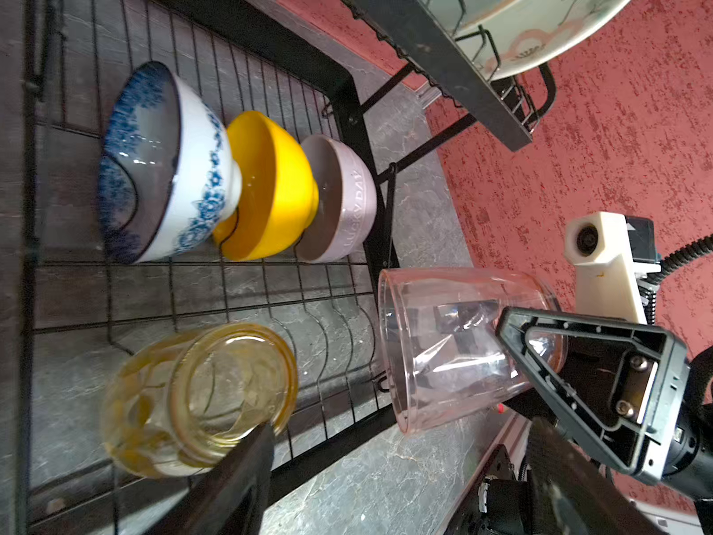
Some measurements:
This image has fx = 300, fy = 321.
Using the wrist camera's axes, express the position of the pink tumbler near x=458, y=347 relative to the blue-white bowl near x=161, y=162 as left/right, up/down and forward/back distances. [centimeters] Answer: Right: 21.2 centimetres, down: 11.0 centimetres, back: 9.4 centimetres
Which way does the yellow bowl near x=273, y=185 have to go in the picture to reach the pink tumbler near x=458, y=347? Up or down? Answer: Down
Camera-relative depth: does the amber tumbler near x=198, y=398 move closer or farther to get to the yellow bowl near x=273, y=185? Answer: Farther
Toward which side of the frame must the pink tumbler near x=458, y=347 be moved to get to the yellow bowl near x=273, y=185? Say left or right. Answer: Left
